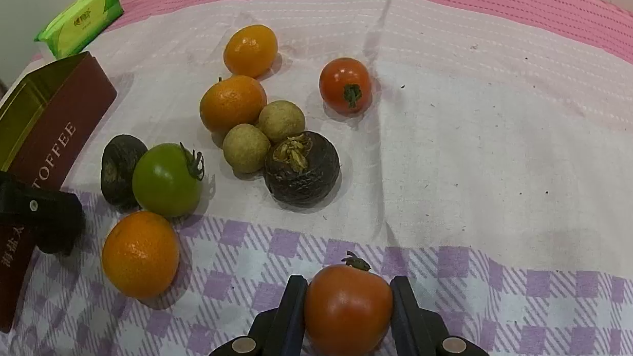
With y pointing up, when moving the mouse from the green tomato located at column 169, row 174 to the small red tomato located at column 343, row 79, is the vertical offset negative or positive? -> positive
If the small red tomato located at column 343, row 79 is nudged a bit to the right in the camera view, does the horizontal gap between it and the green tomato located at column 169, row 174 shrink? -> no
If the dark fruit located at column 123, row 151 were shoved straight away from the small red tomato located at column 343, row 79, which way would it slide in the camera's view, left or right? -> left
